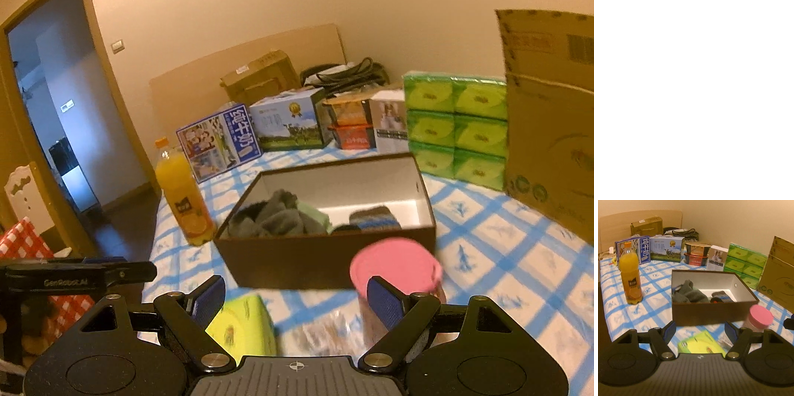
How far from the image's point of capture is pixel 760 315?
31.6cm

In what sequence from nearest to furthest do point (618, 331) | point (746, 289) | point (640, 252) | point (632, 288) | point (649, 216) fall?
point (618, 331) → point (632, 288) → point (746, 289) → point (640, 252) → point (649, 216)

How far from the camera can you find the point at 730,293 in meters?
0.625

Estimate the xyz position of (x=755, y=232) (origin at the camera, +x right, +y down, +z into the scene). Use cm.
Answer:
(64.1, -71.4, 94.3)

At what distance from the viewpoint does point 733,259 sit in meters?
0.684

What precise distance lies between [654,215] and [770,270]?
1636 millimetres

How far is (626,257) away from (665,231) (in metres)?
1.364

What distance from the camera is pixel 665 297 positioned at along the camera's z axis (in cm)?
52.9

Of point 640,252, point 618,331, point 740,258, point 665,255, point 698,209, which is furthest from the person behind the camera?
point 698,209

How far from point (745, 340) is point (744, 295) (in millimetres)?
481

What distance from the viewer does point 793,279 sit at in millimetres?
469

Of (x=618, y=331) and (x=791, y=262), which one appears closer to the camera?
(x=618, y=331)

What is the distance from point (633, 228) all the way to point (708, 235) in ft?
3.329

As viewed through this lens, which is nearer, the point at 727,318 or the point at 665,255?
the point at 727,318

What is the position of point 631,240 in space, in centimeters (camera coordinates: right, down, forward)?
(-47.6, -40.8, 64.0)

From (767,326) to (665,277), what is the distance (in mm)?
609

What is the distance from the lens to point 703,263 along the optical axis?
0.871 m

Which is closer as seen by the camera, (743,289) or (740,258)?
(743,289)

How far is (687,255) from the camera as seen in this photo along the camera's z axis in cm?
85.2

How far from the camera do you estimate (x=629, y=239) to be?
63.1 centimetres

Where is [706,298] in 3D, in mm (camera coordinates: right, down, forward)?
(42, 1, 430)

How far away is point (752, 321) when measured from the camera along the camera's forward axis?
0.317 meters

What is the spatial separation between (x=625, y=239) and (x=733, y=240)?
1.155m
